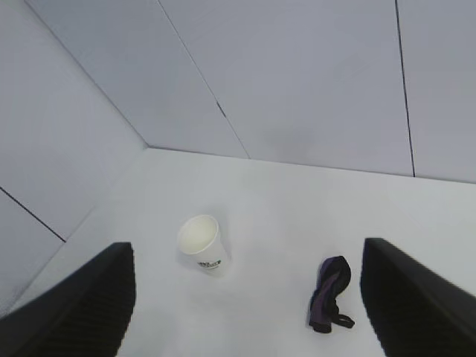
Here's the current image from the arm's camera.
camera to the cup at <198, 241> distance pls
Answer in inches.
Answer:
Roughly 28.3 inches from the viewpoint.
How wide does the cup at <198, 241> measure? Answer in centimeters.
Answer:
Something like 6.9 centimeters.
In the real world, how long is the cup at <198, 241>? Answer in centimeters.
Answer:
About 11.6 centimeters.
